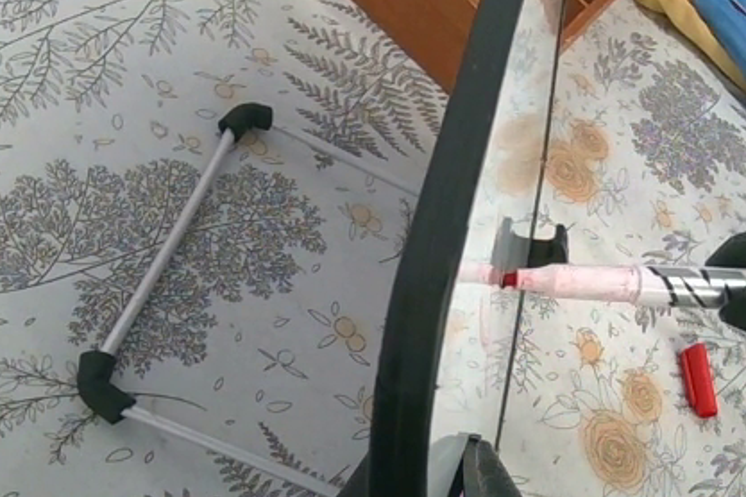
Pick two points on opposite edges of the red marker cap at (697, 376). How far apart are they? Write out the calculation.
Physical span ≈ 3.9 cm
Edge pixels: (691, 346), (706, 416)
Span in pixels = √((706 − 691)² + (416 − 346)²) = 72 px
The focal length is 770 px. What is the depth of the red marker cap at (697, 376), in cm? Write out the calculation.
Distance from the camera = focal length × physical span ÷ span in pixels = 770 × 3.9 ÷ 72 = 41.7 cm
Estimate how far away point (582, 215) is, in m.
0.434
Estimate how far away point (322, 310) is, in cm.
31.3
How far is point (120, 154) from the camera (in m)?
0.293
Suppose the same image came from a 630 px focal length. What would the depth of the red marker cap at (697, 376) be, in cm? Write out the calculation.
Distance from the camera = focal length × physical span ÷ span in pixels = 630 × 3.9 ÷ 72 = 34.1 cm
